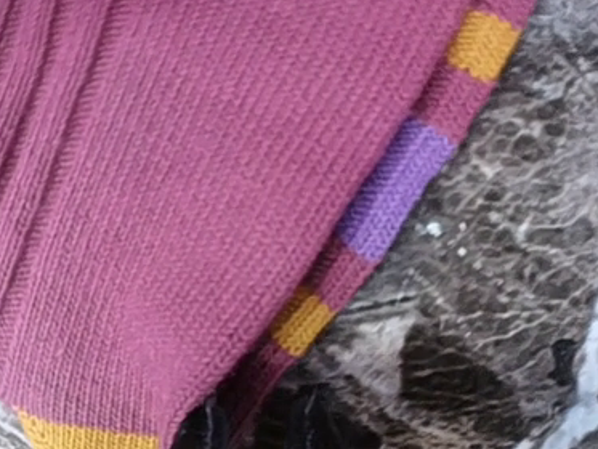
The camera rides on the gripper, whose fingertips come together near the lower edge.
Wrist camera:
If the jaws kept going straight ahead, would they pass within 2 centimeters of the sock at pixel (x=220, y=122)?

no

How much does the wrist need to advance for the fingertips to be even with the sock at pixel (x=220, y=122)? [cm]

3.0

